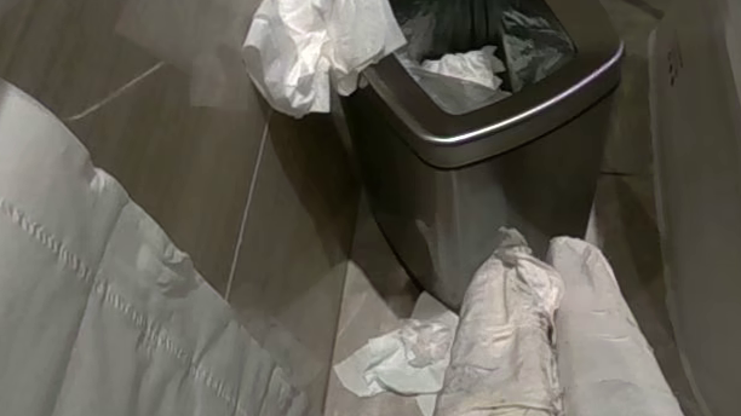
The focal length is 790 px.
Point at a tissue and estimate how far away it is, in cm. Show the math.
Position in the image: (326, 32)
Edges: (246, 66), (394, 16)
Apparent size = sqrt((394 - 246)^2 + (66 - 16)^2) = 156 px
Physical size: about 10.5 cm
Distance = focal length * physical size / apparent size = 790 * 10.5 / 156 = 53.2 cm
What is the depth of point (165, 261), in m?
0.210
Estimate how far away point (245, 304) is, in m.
0.552
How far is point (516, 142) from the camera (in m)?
0.549
